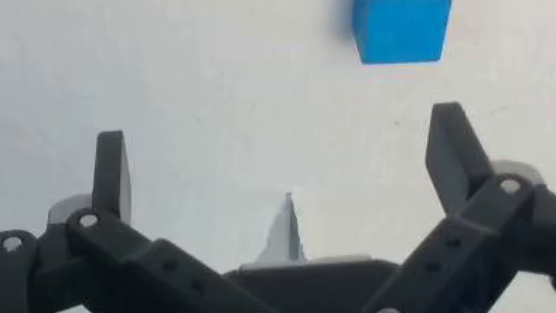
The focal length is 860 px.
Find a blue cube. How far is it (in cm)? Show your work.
Location: (402, 9)
Endpoints: (351, 9), (450, 9)
Size in pixels = 450 − 351 = 99 px
Real size ≈ 6.5 cm
Distance from the camera = focal length × real size ÷ size in pixels = 860 × 6.5 ÷ 99 = 56.5 cm
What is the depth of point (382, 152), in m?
0.67
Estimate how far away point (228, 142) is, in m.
0.66
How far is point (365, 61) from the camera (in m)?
0.55
